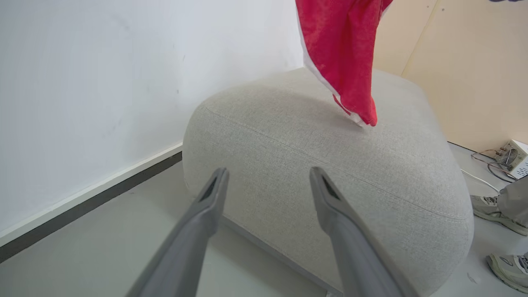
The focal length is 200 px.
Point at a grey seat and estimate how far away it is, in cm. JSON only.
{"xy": [330, 164], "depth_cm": 31.5}
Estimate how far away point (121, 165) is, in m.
0.544
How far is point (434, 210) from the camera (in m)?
0.274
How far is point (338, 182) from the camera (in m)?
0.307
